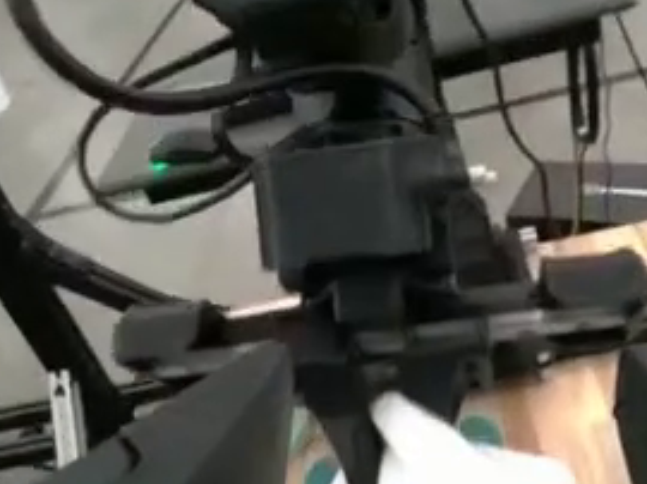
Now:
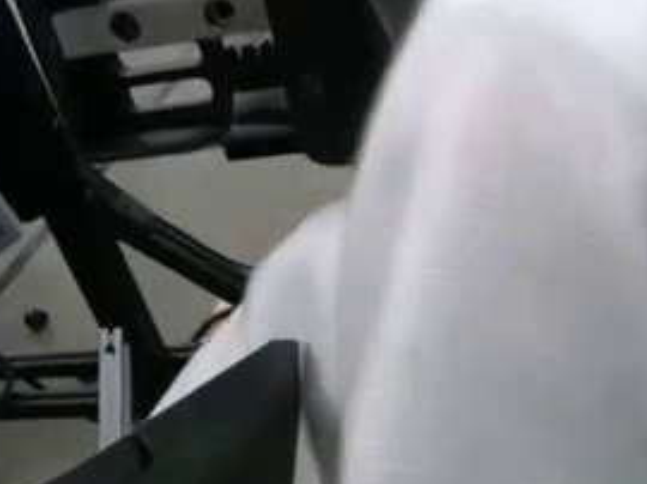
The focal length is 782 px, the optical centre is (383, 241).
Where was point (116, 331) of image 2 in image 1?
[63, 373]
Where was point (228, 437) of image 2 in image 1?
on the gripper
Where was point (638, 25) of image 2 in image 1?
moved
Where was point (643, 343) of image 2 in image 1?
moved
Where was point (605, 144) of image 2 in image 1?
moved
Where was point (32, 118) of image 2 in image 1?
out of view
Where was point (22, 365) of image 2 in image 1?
out of view
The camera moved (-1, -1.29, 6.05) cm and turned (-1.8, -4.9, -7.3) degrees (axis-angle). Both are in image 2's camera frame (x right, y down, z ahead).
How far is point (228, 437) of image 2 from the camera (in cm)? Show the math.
Same point in image 1: it moves with the camera, so can't triangulate
Estimated depth: about 7.6 cm
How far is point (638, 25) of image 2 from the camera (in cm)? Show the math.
Same point in image 1: it moved, so can't triangulate
Estimated depth: about 8.8 cm
